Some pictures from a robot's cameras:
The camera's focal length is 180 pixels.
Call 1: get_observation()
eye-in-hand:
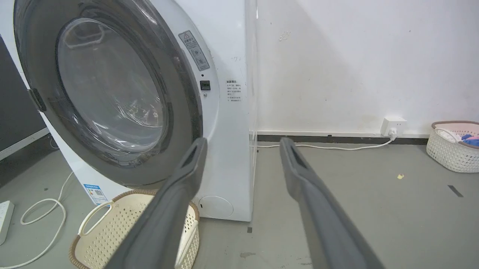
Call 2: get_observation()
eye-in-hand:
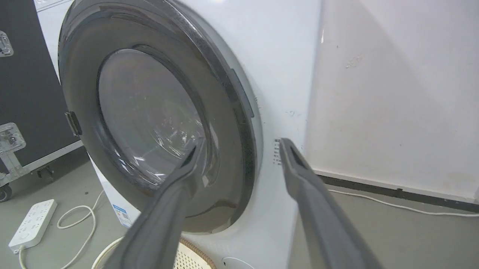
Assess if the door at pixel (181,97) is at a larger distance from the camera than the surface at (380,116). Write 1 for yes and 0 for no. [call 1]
0
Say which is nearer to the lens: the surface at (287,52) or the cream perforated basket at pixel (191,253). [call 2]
the surface at (287,52)
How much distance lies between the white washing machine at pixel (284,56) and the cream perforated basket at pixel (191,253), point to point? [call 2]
20.6 inches
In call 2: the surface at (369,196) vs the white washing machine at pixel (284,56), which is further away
the surface at (369,196)
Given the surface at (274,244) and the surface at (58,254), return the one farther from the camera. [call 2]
the surface at (58,254)
